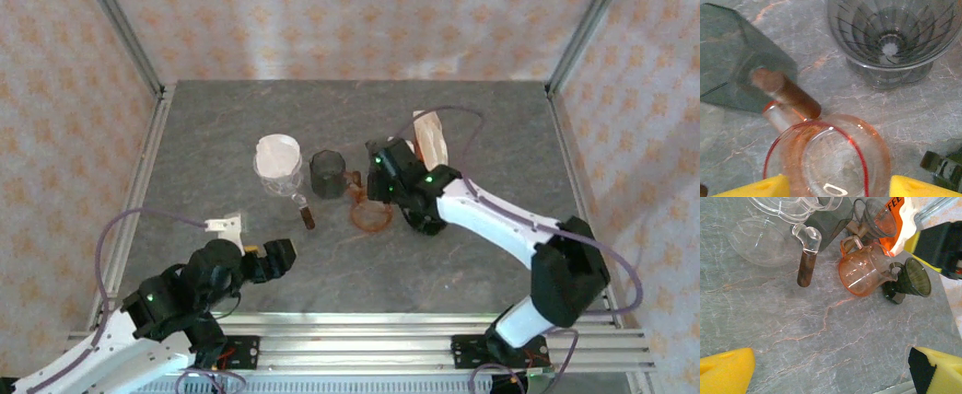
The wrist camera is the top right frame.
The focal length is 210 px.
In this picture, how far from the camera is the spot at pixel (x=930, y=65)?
20.7 centimeters.

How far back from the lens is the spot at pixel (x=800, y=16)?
26.9 centimeters.

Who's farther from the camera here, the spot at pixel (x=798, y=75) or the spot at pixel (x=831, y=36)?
The spot at pixel (x=798, y=75).

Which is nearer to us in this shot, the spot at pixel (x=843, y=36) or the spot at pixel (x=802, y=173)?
The spot at pixel (x=843, y=36).

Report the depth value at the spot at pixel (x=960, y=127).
19.6 centimeters.

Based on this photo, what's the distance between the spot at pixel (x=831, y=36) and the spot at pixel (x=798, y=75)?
10.4 centimeters.

